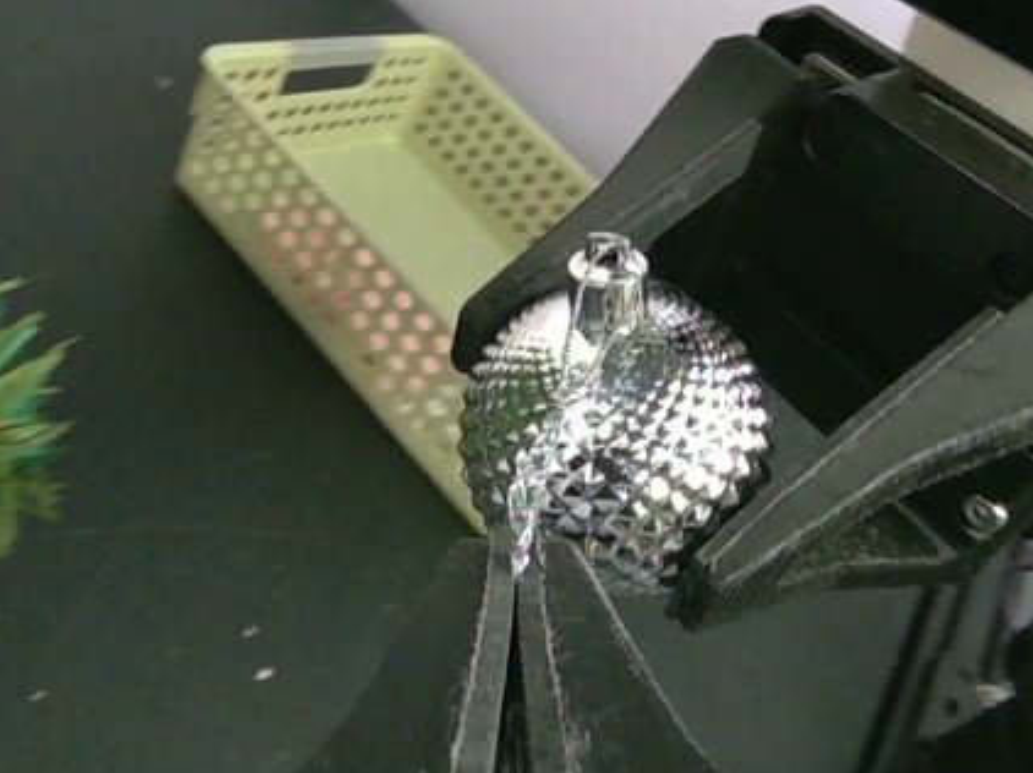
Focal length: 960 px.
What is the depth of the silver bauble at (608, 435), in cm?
13.8
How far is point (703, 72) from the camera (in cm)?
17.9
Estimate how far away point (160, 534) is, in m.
0.39
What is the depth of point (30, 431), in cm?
16.7
